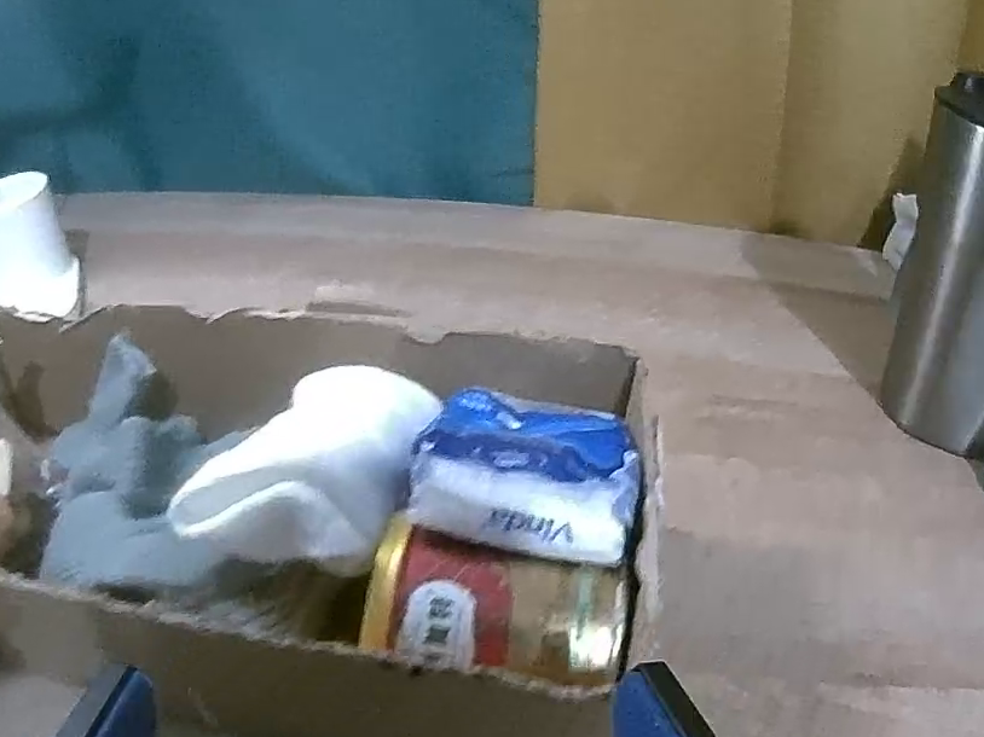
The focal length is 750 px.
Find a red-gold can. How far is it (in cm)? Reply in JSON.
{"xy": [492, 611], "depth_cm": 17.0}
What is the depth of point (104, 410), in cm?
24.3
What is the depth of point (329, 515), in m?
0.178
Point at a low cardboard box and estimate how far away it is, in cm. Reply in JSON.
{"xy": [275, 684], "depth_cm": 16.8}
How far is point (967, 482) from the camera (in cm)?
26.3
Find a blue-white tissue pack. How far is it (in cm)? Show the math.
Location: (528, 466)
Edge pixels: (413, 455), (638, 498)
Span in the image = √((638 − 413)² + (498 − 455)²) = 229 px
Actual span ≈ 5.7 cm
Depth = focal length × actual span / span in the image = 750 × 5.7 / 229 = 18.7 cm
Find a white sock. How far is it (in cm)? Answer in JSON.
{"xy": [311, 466], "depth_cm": 18.5}
